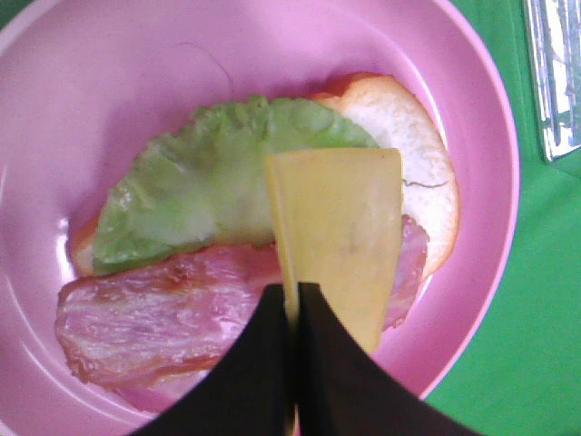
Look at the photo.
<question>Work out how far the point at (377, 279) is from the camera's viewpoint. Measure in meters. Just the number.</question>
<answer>0.160</answer>
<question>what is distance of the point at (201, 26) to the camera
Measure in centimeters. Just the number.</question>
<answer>14.6</answer>
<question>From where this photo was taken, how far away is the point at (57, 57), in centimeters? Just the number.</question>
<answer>12.9</answer>
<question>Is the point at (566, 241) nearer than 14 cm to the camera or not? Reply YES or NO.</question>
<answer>NO</answer>
